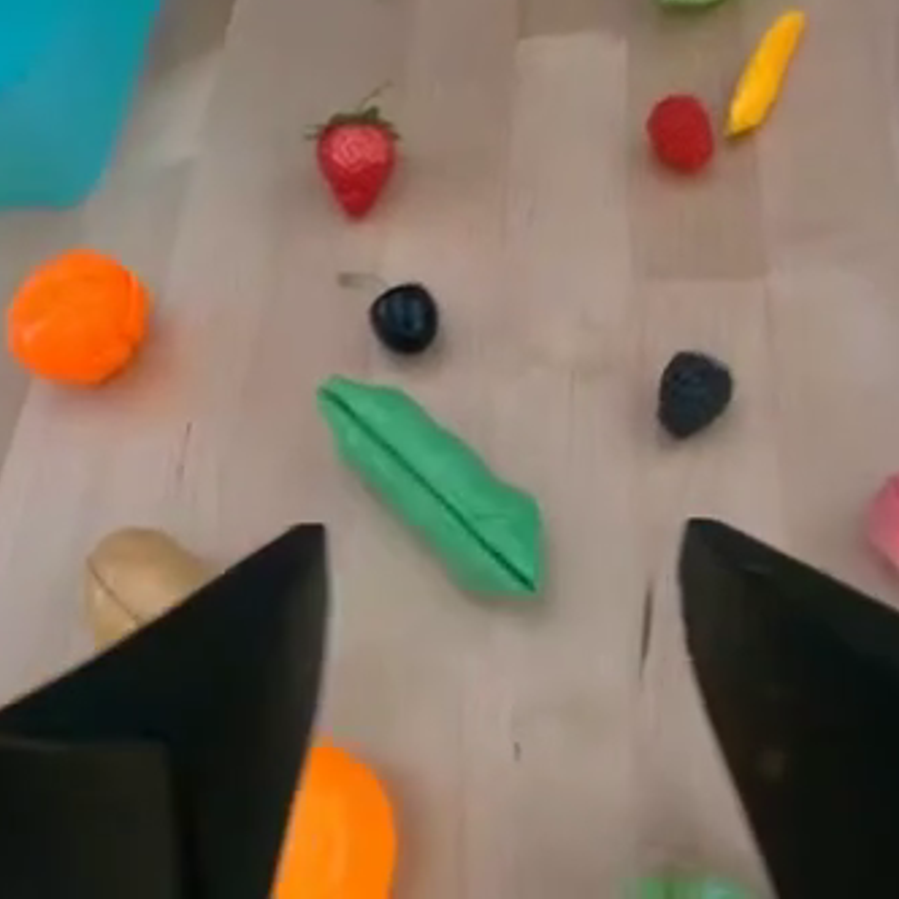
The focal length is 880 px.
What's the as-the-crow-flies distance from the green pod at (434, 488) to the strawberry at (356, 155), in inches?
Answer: 5.6 inches or so.
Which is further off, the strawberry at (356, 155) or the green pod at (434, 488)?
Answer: That would be the strawberry.
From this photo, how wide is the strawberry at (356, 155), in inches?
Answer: Close to 1.3 inches.
